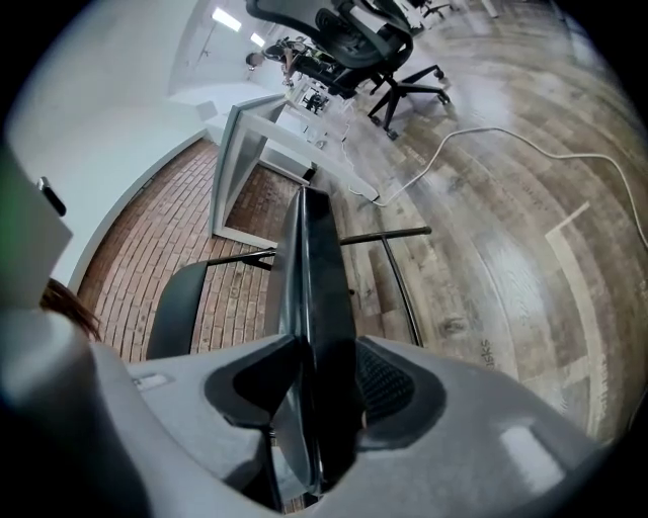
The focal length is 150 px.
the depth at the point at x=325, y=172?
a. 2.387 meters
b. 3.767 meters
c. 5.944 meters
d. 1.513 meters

d. 1.513 meters

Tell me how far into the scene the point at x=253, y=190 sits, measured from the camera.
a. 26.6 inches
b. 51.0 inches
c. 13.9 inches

b. 51.0 inches

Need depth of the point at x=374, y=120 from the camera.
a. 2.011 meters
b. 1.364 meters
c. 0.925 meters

c. 0.925 meters

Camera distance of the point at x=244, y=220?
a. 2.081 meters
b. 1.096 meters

b. 1.096 meters

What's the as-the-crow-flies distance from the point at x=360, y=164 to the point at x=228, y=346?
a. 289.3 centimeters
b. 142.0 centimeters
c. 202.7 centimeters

b. 142.0 centimeters

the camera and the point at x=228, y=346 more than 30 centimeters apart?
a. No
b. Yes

b. Yes

